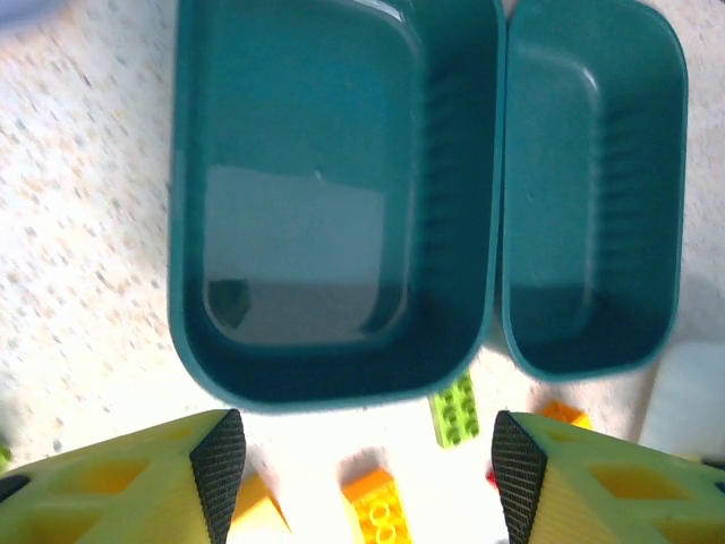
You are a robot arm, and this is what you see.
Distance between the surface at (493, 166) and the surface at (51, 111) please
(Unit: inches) 8.7 inches
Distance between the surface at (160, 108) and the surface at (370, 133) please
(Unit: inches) 4.7 inches
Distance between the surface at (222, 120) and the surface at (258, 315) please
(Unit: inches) 4.3 inches
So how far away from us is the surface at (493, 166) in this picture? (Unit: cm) 23.3 centimetres
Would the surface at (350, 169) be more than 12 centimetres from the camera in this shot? Yes
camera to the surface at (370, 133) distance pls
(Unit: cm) 27.5 centimetres
